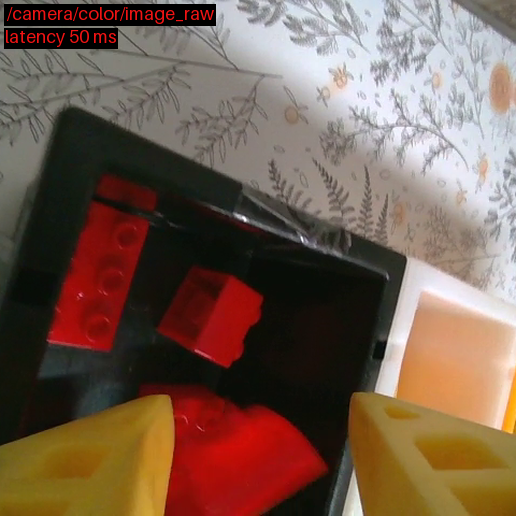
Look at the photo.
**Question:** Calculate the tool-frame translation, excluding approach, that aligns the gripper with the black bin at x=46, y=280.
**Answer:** left: 4.1 cm / up: 3.4 cm

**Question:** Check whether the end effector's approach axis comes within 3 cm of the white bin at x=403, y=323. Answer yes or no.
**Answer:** no

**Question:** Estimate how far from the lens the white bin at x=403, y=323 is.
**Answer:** 15.3 cm

